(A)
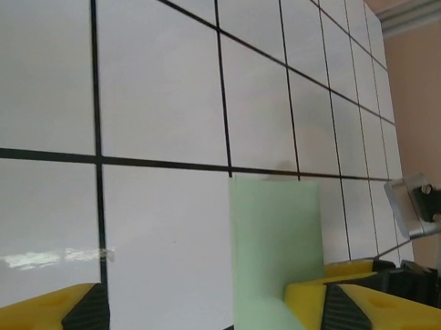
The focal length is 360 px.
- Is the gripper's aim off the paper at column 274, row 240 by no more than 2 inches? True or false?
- False.
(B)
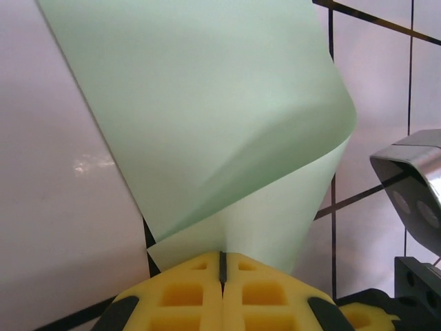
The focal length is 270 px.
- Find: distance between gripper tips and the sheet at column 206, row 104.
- Around 2 inches to the sheet at column 206, row 104.
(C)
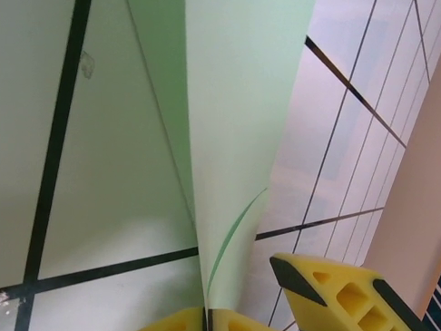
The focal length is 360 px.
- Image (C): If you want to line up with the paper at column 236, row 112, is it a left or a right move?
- Hmm, right.
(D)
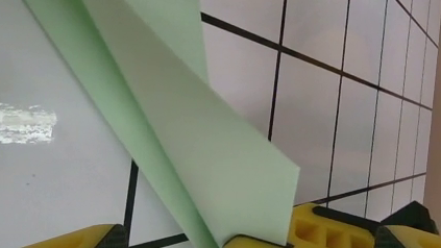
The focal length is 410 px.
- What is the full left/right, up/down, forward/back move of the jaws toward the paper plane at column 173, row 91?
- You'd move 1 inch to the left, 1 inch up and 2 inches forward.
